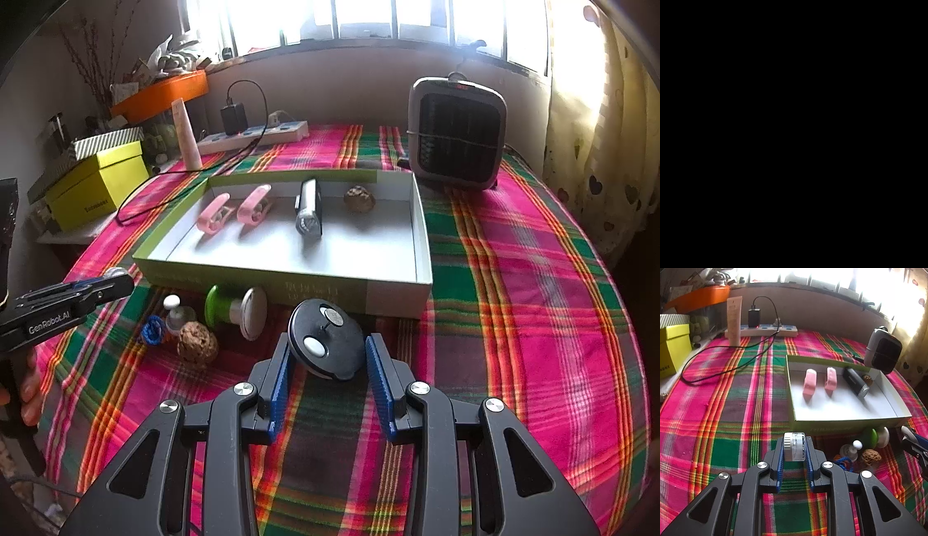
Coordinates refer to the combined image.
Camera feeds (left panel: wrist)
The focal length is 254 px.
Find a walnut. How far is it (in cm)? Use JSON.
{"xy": [360, 198], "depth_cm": 22.7}
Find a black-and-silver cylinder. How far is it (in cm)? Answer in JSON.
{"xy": [310, 210], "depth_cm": 20.8}
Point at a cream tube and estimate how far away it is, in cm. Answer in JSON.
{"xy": [188, 136], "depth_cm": 35.1}
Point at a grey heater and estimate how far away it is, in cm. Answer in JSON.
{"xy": [458, 131], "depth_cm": 22.0}
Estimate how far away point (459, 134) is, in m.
0.220
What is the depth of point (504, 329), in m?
0.145
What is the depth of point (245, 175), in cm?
26.3
